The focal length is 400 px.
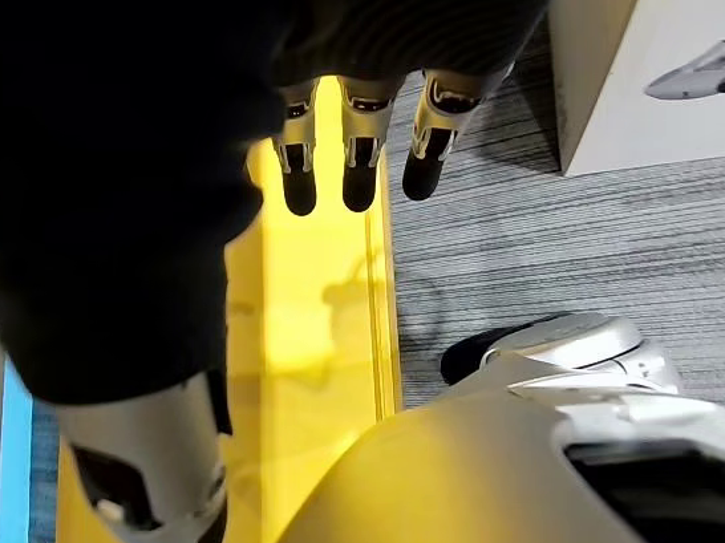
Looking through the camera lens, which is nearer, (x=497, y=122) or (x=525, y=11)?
(x=525, y=11)

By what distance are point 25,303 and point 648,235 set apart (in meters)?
0.615

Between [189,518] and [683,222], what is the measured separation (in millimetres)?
616

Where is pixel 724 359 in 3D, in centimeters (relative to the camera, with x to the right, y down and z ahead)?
(41.9, 10.2, 49.0)

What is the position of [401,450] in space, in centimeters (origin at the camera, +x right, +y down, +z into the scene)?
(0.9, 4.1, 9.3)

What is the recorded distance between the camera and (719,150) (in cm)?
48.3

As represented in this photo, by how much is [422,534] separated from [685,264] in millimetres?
576

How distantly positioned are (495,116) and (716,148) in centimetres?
24.7

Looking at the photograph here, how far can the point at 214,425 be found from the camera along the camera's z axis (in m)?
0.064

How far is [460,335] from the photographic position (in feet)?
1.870

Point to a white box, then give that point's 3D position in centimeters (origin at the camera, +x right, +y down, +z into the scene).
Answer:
(661, 41), at (20.7, -16.0, 28.8)

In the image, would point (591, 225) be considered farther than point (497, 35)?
Yes

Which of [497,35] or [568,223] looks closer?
[497,35]

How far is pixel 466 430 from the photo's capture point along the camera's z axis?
0.096 meters

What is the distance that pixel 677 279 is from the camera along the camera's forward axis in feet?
1.661

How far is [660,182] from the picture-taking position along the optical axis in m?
0.517

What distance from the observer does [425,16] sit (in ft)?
0.221

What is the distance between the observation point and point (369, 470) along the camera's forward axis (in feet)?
0.291
